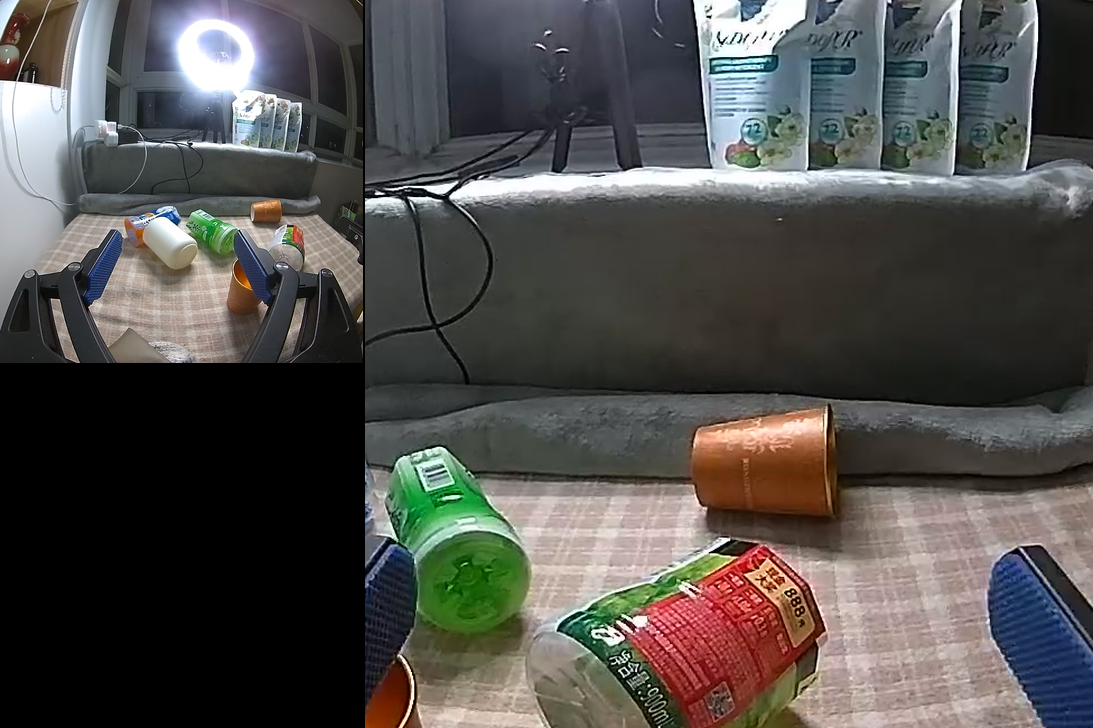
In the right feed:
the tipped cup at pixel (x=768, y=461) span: 88 mm.
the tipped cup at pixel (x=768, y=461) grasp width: 61 mm.
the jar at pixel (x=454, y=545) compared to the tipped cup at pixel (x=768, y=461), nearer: The jar.
